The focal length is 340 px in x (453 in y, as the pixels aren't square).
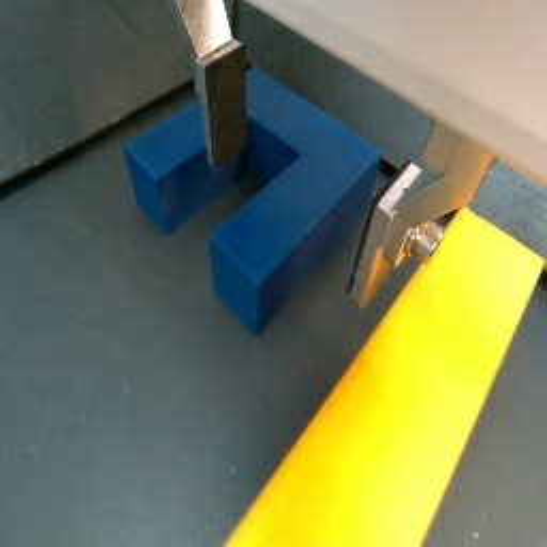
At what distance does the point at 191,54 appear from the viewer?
14.8cm

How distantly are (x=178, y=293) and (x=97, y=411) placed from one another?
53 millimetres

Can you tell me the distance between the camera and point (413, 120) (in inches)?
8.37

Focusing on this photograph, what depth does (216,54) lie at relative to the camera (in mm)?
147

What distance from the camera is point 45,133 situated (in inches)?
7.92

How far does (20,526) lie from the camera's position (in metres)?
0.117

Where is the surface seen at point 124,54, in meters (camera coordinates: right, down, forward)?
(-0.097, -0.113, 0.226)

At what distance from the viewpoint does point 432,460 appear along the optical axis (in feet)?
0.321

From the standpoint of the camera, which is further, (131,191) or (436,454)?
(131,191)

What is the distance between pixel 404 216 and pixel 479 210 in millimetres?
118

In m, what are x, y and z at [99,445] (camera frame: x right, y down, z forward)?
(-0.066, 0.050, 0.131)

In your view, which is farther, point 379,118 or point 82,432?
point 379,118

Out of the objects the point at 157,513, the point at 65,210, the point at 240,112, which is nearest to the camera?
the point at 157,513

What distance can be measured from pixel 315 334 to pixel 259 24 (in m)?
0.206

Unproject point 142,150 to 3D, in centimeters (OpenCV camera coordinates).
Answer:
(-6.5, -4.9, 17.4)

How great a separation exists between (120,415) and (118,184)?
113mm

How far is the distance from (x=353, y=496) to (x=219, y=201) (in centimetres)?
14.6

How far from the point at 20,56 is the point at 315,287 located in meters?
0.197

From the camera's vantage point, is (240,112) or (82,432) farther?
(240,112)

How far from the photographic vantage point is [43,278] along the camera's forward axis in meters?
0.168

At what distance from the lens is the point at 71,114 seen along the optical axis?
0.685ft

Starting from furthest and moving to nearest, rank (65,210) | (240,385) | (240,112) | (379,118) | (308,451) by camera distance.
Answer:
1. (379,118)
2. (65,210)
3. (240,112)
4. (240,385)
5. (308,451)

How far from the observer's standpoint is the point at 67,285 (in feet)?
0.549
